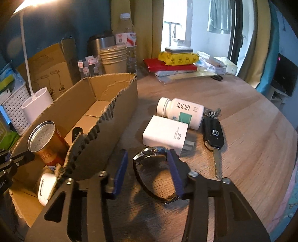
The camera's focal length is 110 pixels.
Report the point-to-point distance between the white charger at (165, 132) and the white pill bottle at (180, 112).
(1) 0.02 m
(2) 0.04 m
(3) 0.01 m
(4) 0.08 m
Answer: (2)
I'd like to know how much farther the white pill bottle at (180, 112) is than the wristwatch at (151, 150) from where the camera is.
(1) 0.09 m
(2) 0.05 m
Answer: (2)
For the white charger at (165, 132) and the spot at pixel (101, 59), whose distance to the camera is larger?
(1) the white charger at (165, 132)
(2) the spot at pixel (101, 59)
Answer: (2)
which of the spot at pixel (117, 57) and the spot at pixel (155, 84) does the camera see from farther away
(1) the spot at pixel (117, 57)
(2) the spot at pixel (155, 84)
Answer: (2)
So is the box at (104, 115) further from the camera than 0.27 m, would you say?
(1) Yes
(2) No
Answer: (2)
